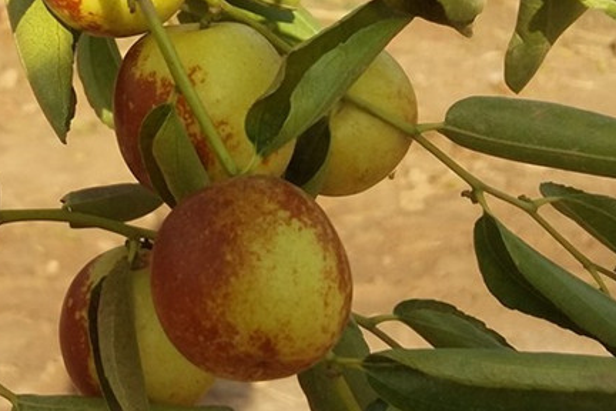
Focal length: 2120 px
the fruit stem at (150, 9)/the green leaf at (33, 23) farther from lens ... The green leaf.
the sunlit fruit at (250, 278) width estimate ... 0.03m.
